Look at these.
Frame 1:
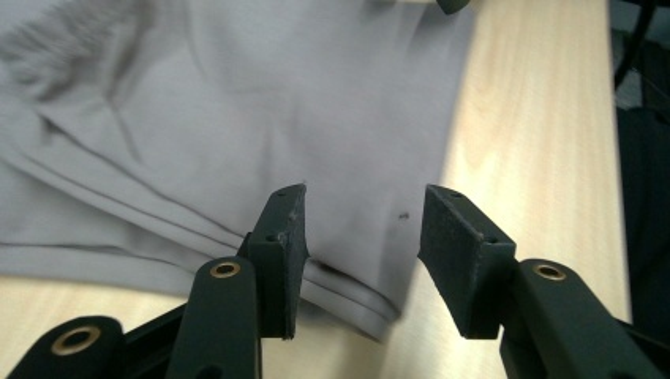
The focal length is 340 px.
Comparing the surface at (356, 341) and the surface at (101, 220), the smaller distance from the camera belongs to the surface at (356, 341).
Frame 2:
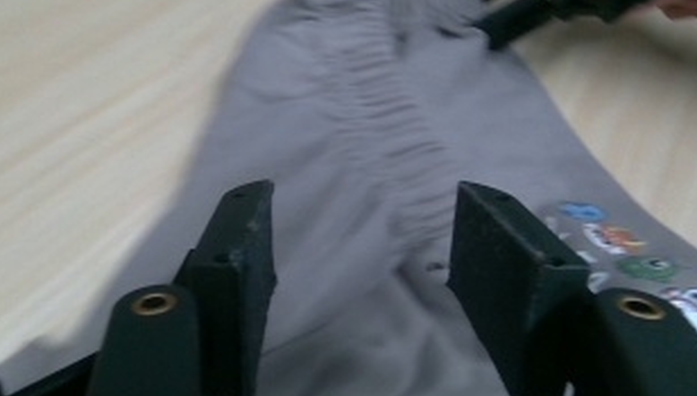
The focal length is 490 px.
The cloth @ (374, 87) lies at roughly 25.4 centimetres from the camera.
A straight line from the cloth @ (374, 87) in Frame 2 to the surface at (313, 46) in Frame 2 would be 4.2 centimetres long.
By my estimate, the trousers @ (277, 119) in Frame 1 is 18.4 centimetres from the camera.
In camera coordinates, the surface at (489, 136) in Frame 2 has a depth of 25.3 centimetres.
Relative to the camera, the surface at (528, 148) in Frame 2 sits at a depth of 25.6 centimetres.
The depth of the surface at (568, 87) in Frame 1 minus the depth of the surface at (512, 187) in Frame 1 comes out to 3.1 centimetres.
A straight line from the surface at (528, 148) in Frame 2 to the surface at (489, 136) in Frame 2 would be 2.1 centimetres long.
